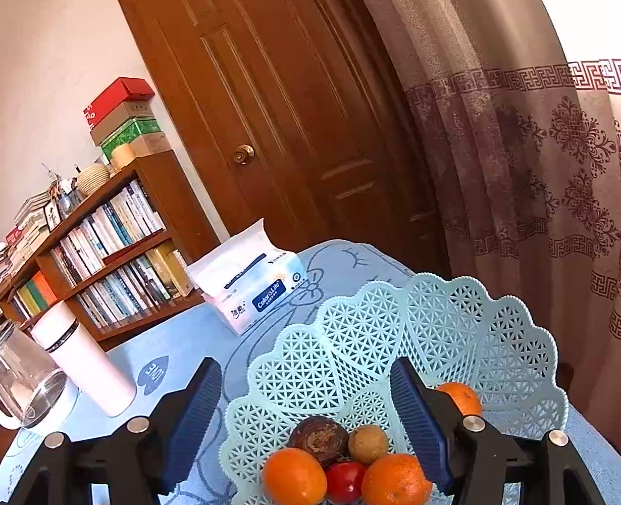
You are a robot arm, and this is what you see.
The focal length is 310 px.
A straight line from the dark brown wrinkled fruit at pixel (320, 440) to the spot at (79, 90) would be 61 inches long.
A straight line from the red tomato at pixel (344, 481) to the spot at (257, 123) would be 43 inches long.
A straight line from the spot at (481, 314) to the spot at (455, 377) would be 2 inches long.
A straight line from the spot at (344, 463) to the spot at (507, 121) would be 29 inches long.
In the depth comparison of the red tomato at pixel (344, 481) and the dark brown wrinkled fruit at pixel (320, 440), the closer one is the red tomato.
Comparing the spot at (455, 377) with the spot at (79, 90), the object at greater depth is the spot at (79, 90).
Measured from the camera, the spot at (481, 314) is 8 inches away.
